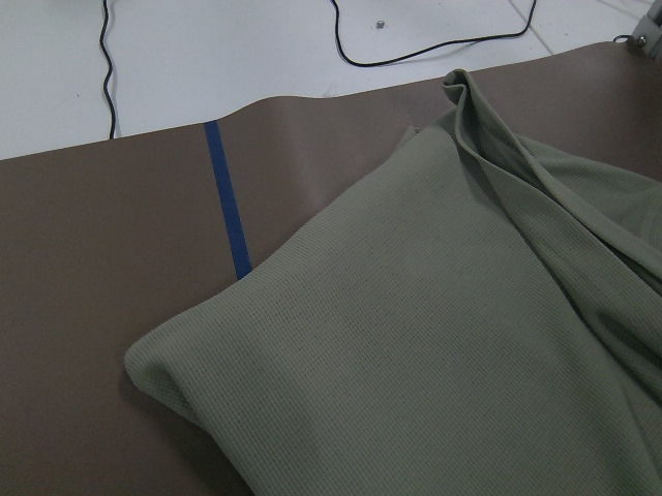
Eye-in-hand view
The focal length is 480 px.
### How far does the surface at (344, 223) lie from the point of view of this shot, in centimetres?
About 31.0cm from the camera.

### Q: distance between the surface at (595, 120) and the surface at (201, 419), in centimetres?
I get 35.5cm.

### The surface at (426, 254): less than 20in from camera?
yep

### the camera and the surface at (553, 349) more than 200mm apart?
yep

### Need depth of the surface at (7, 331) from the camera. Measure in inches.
Approximately 10.9in.

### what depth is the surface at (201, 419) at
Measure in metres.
It's 0.250m away.

